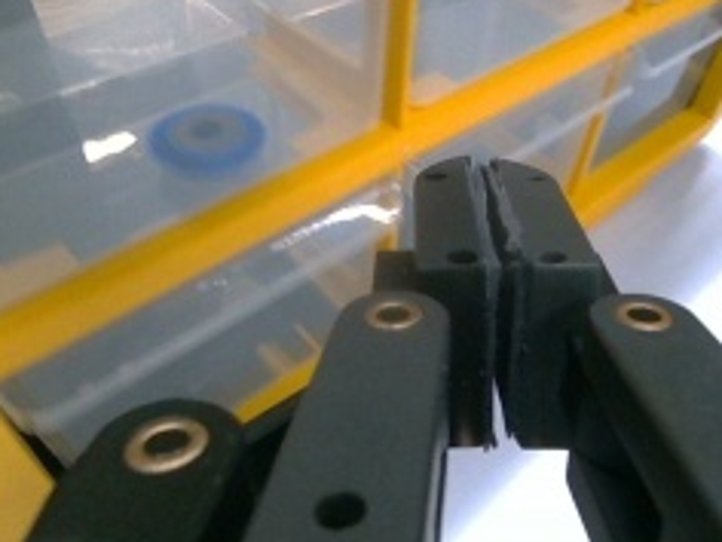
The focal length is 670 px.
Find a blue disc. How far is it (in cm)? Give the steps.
Location: (209, 136)
Edges: (208, 105), (208, 173)
Span in the image = 173 − 105 = 68 px
True span ≈ 1.6 cm
Distance from the camera = focal length × true span ÷ span in the image = 670 × 1.6 ÷ 68 = 15.8 cm
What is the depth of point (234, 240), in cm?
16.5
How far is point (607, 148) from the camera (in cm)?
33.6
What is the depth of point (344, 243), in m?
0.20
